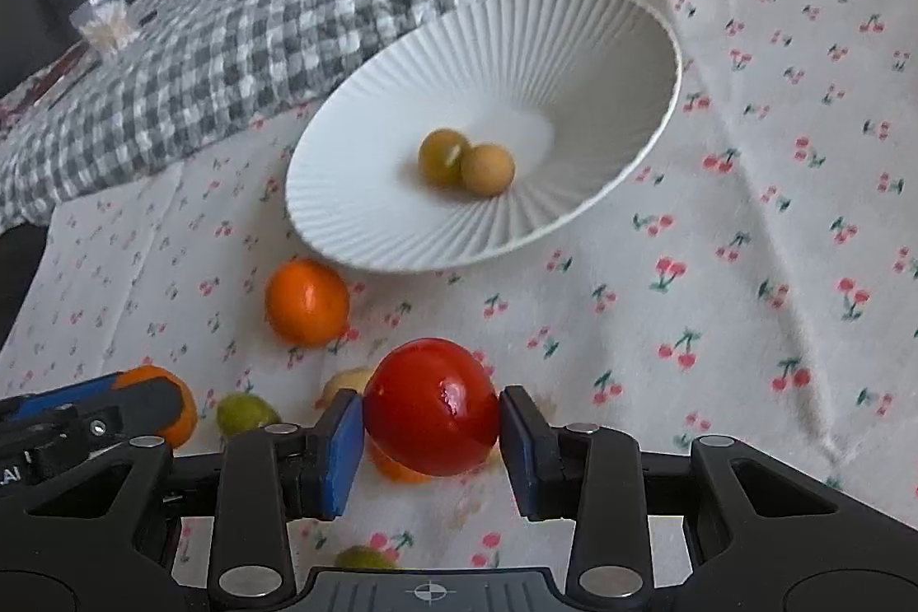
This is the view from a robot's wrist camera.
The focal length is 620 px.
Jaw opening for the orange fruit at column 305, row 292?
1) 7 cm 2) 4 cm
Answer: 2)
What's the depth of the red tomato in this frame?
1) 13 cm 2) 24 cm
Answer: 1)
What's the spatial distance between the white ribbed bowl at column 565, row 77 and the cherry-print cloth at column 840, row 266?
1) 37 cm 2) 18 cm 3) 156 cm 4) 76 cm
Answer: 2)
